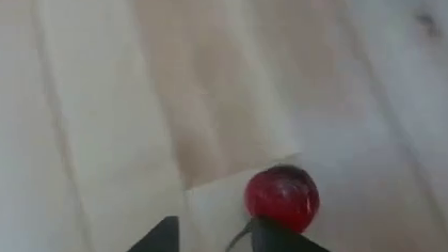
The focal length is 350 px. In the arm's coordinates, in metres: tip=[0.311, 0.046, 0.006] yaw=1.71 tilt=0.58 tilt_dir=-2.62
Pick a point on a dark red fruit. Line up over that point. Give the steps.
Dark red fruit: at (281, 192)
Spot straight below the gripper: (224, 227)
Error right in the picture ≈ 0.020 m
Error up in the picture ≈ 0.010 m
Picture right, in the arm's axes = (cos(yaw), sin(yaw)) = (cos(1.71), sin(1.71)) = (-0.139, 0.990)
Picture up, in the arm's axes = (-sin(yaw), cos(yaw)) = (-0.990, -0.139)
Move = error right · picture right + error up · picture up = 0.020 · (-0.139, 0.990) + 0.010 · (-0.990, -0.139) = (-0.013, 0.018) m
Goal = tip + move = (0.311, 0.046) + (-0.013, 0.018) = (0.298, 0.064) m
Length of the move = √((-0.013)² + 0.018²) = 0.022 m
Lined up before the move (within 0.02 m)? 0.022 ≥ 0.02, so no
